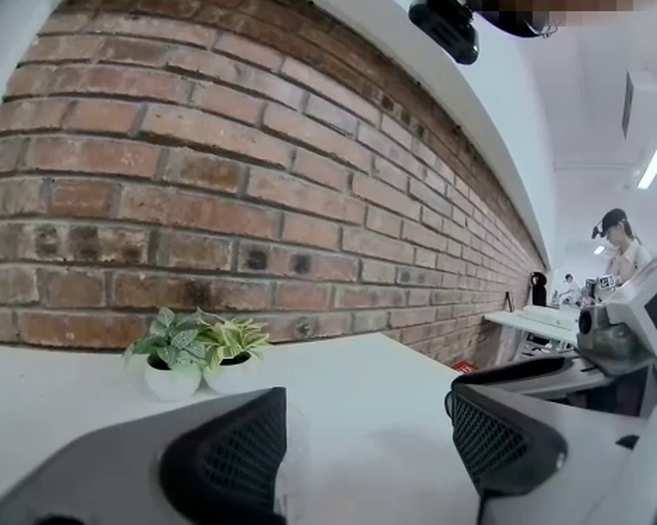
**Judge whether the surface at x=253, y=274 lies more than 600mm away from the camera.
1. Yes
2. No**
2

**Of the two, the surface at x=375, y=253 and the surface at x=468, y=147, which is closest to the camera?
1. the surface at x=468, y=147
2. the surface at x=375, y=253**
2

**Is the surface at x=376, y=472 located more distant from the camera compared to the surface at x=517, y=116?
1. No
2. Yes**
1

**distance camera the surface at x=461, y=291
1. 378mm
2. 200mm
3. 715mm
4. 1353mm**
3

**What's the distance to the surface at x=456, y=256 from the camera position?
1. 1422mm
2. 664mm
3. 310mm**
2

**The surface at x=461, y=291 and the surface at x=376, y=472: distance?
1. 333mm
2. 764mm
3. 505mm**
2

